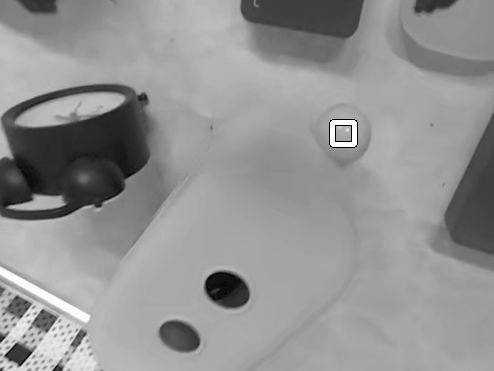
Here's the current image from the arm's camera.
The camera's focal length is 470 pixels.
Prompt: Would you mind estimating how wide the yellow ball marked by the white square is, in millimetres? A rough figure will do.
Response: 30 millimetres

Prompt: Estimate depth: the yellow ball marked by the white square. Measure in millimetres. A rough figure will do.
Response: 246 millimetres

